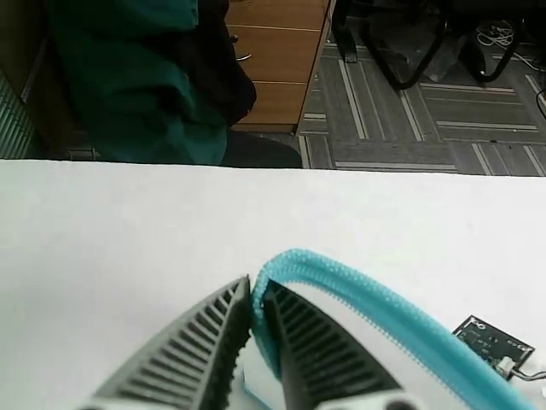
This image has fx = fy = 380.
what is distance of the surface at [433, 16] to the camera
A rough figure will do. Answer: 186 centimeters.
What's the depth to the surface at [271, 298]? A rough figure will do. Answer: 12 centimeters.
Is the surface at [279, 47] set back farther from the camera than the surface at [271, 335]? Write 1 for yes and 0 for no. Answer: 1
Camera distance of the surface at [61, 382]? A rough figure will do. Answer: 26 centimeters.
